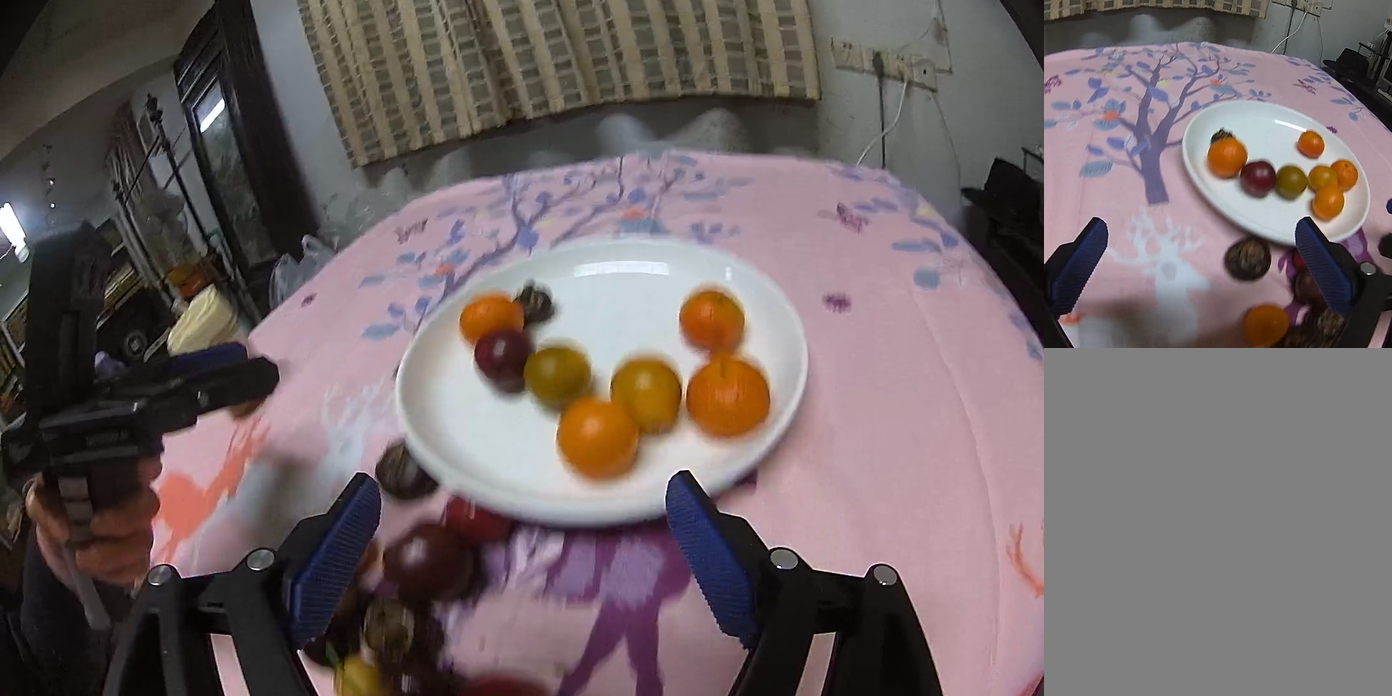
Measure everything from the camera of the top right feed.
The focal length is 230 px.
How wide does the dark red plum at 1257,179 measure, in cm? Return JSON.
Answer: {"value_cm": 3.8}
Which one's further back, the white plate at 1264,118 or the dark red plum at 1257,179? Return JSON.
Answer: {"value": "white plate"}
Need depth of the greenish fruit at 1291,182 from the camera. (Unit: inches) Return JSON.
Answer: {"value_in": 9.4}
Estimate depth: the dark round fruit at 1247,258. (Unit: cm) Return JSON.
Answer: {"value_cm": 18.5}
